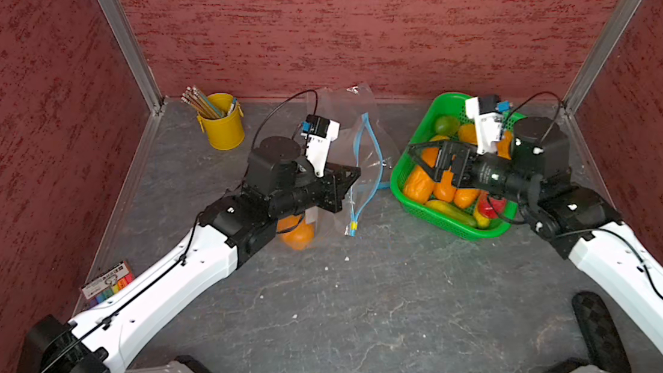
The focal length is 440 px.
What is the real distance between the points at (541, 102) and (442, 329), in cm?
72.7
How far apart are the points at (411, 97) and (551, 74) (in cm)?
38.4
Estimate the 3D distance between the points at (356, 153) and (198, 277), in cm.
35.4
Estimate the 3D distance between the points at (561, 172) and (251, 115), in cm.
84.8
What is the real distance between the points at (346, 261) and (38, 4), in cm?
76.9
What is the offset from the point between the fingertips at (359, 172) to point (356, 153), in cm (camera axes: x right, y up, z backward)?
-0.5, 3.3, -0.9
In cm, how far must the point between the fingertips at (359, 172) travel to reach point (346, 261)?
26.9
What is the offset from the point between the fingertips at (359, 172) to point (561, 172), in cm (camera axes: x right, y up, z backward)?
25.5, 1.4, 19.7
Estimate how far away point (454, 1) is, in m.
1.01
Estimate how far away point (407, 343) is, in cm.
82.8
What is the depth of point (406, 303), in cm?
87.8
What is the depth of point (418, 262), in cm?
93.5
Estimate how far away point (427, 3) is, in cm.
101.2
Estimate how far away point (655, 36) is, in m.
0.95
